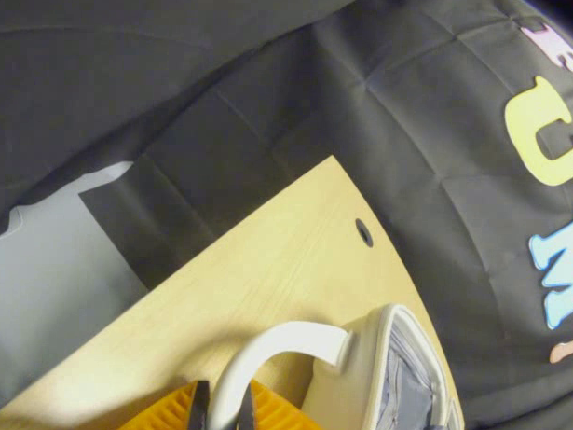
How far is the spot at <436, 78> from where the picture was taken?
Estimated at 78 cm.
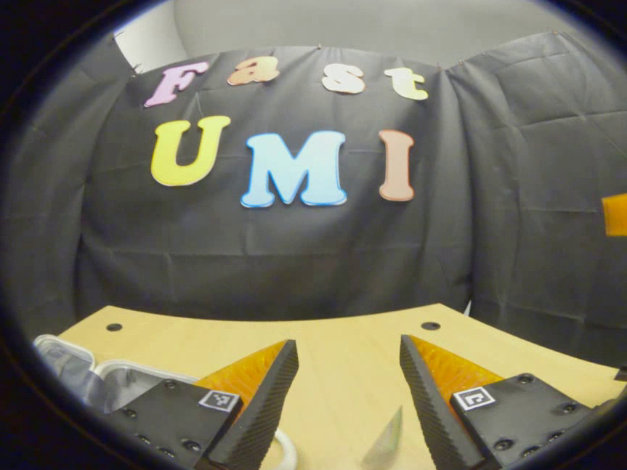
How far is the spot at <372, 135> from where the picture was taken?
Estimated at 88 cm.
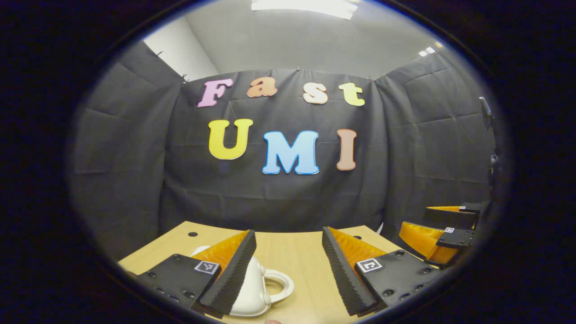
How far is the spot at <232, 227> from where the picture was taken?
Estimated at 92 cm.
